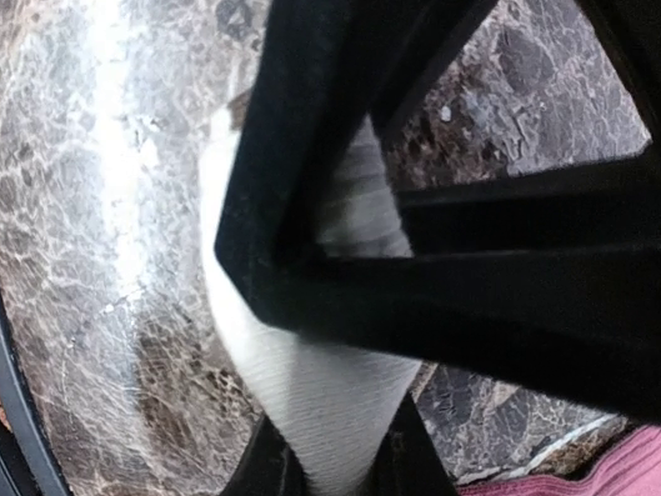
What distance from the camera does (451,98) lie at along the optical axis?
89 mm

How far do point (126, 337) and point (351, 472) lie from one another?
0.184ft

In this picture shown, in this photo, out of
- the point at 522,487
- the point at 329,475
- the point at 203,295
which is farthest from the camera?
the point at 522,487

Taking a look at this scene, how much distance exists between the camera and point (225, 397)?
3.66 inches

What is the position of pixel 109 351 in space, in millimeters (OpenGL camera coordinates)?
(-50, -23, -85)

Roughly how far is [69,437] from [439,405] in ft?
0.32

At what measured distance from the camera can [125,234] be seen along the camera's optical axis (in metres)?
0.08

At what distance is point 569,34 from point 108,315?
13.2cm

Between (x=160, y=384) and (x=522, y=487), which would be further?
(x=522, y=487)

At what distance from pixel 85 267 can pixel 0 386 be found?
0.04 m

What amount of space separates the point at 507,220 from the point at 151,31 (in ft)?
0.25

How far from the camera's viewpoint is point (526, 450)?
0.12m

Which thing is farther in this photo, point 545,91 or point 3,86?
point 545,91

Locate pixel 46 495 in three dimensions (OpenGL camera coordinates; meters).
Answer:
(-0.080, -0.070, -0.089)

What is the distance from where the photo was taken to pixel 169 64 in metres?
0.08

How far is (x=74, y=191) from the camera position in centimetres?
7.8

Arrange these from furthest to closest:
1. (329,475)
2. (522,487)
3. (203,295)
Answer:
(522,487) → (203,295) → (329,475)

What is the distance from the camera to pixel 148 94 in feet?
0.25

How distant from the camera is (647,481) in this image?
13.5 cm

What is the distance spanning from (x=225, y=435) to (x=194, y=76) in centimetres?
8.1

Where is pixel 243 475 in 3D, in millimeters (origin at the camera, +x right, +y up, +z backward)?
(-12, -31, -52)

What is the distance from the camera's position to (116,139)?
7.7 centimetres

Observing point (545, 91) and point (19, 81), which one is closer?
point (19, 81)
